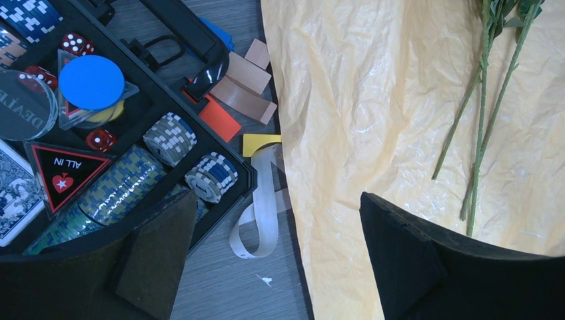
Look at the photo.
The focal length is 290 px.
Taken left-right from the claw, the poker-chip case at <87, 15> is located 16.7 centimetres left.
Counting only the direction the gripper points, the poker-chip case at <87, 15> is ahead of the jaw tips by 17.7 centimetres.
